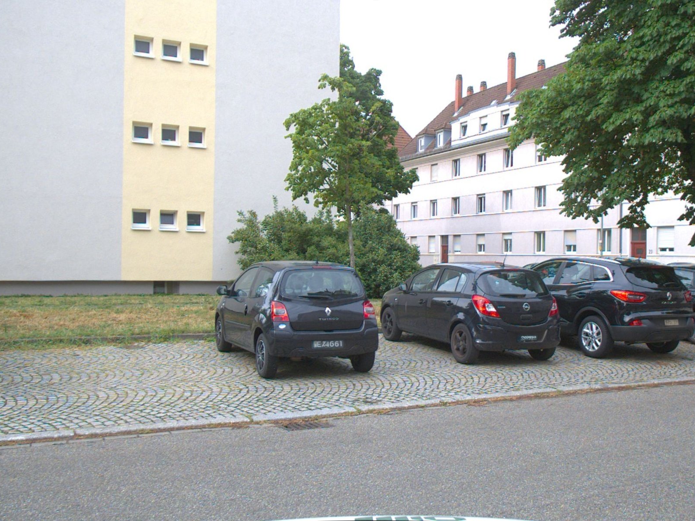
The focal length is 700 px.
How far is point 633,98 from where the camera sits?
51.9 ft

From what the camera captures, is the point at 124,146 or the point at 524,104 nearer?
the point at 524,104

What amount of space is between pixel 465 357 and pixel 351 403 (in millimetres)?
3139

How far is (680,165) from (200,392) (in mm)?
15051

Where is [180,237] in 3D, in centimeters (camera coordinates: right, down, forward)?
(-569, -76, 2422)

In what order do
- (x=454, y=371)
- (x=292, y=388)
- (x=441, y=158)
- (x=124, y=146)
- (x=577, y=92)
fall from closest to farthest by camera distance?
(x=292, y=388) → (x=454, y=371) → (x=577, y=92) → (x=124, y=146) → (x=441, y=158)

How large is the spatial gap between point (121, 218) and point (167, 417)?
17304mm

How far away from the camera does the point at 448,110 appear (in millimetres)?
67631

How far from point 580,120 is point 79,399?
14045mm

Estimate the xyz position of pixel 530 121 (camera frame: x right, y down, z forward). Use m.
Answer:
(4.71, -3.40, 17.86)

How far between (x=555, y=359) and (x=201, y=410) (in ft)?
20.2

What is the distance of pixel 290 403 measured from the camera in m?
8.04

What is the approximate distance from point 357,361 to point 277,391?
5.39ft

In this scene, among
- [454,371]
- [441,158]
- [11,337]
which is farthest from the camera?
[441,158]

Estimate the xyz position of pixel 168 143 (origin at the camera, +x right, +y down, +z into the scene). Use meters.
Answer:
(-6.13, -3.81, 24.32)

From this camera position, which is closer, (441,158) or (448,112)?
(441,158)

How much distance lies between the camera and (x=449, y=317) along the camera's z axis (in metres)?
11.1

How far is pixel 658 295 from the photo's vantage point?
439 inches

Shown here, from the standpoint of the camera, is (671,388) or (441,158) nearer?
(671,388)

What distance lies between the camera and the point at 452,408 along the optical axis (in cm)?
793

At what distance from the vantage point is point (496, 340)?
34.0 ft

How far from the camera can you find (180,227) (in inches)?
955

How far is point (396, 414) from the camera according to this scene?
25.3ft
